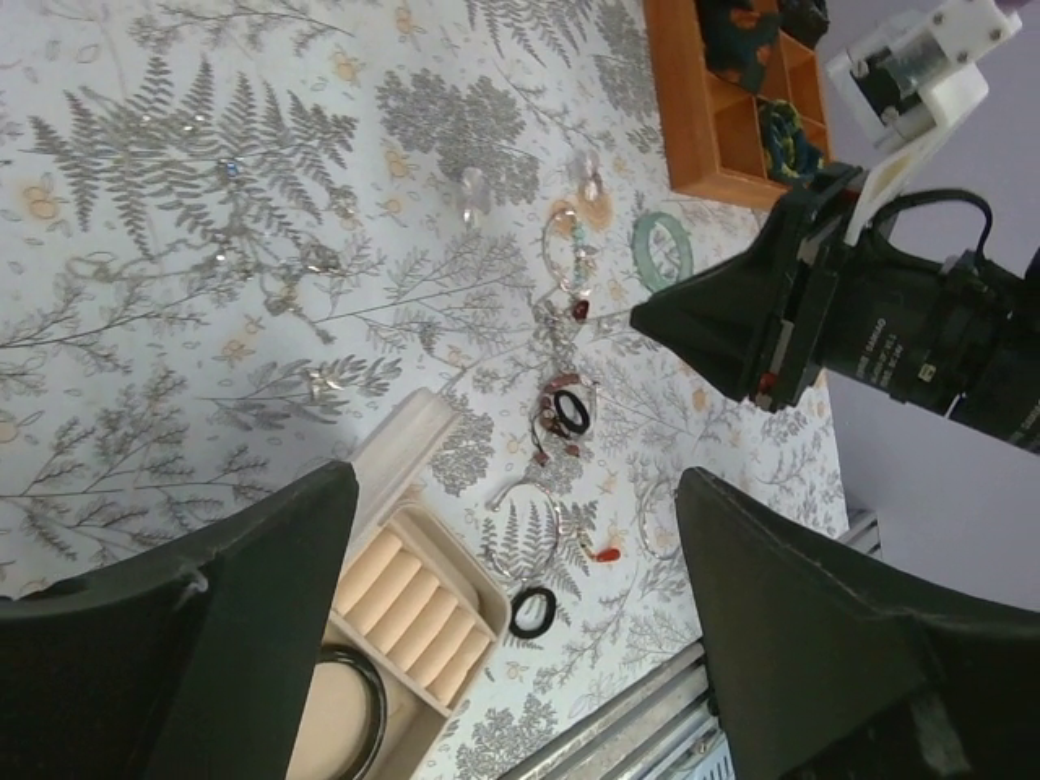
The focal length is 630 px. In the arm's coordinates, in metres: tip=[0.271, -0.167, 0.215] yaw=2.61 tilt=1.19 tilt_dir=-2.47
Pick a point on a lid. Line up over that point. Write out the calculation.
Lid: pixel (392, 459)
Going straight down, the gripper lands at: (225, 492)
Offset right in the picture ≈ 0.020 m
Offset up in the picture ≈ 0.009 m
Picture right, in the arm's axes = (cos(yaw), sin(yaw)) = (cos(2.61), sin(2.61)) = (-0.862, 0.507)
Picture up, in the arm's axes = (-sin(yaw), cos(yaw)) = (-0.507, -0.862)
Move = offset right * picture right + offset up * picture up = 0.020 * (-0.862, 0.507) + 0.009 * (-0.507, -0.862) = (-0.022, 0.002) m
Goal = tip + move = (0.271, -0.167) + (-0.022, 0.002) = (0.249, -0.165) m
Length of the move = sqrt((-0.022)^2 + 0.002^2) = 0.022 m
Already lined up (within 0.02 m)? 0.022 >= 0.02, so no
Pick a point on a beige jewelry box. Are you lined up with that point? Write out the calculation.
Beige jewelry box: pixel (416, 605)
Going straight down, the gripper lands at: (225, 492)
Offset right in the picture ≈ 0.095 m
Offset up in the picture ≈ -0.058 m
Picture right, in the arm's axes = (cos(yaw), sin(yaw)) = (cos(2.61), sin(2.61)) = (-0.862, 0.507)
Picture up, in the arm's axes = (-sin(yaw), cos(yaw)) = (-0.507, -0.862)
Move = offset right * picture right + offset up * picture up = 0.095 * (-0.862, 0.507) + (-0.058) * (-0.507, -0.862) = (-0.052, 0.098) m
Goal = tip + move = (0.271, -0.167) + (-0.052, 0.098) = (0.219, -0.069) m
Length of the move = sqrt((-0.052)^2 + 0.098^2) = 0.111 m
Lined up (within 0.02 m)? 0.111 >= 0.02, so no
